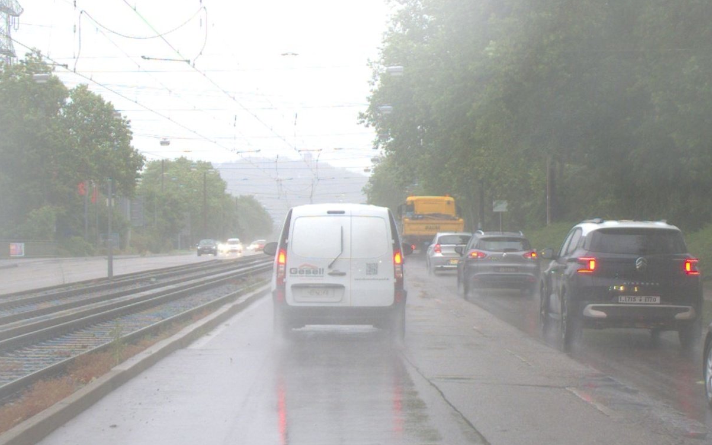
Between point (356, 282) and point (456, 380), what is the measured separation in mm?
5432

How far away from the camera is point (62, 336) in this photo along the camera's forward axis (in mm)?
29962

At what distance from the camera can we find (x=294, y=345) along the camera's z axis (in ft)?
82.8

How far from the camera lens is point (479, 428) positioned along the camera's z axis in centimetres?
1549

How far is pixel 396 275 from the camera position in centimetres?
2545

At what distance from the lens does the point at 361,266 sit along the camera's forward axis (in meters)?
25.5

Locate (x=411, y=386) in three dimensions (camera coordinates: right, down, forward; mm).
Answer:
(697, 2029, 25370)

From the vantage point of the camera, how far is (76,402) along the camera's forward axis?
17.2 m

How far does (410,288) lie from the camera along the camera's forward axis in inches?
1003

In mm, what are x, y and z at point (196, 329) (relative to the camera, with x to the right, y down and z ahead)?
(-2224, 1482, 28290)

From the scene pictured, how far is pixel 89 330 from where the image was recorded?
32621 mm

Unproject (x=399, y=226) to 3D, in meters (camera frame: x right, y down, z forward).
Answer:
(0.55, 0.05, 25.54)

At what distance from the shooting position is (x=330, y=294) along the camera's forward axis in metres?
25.4
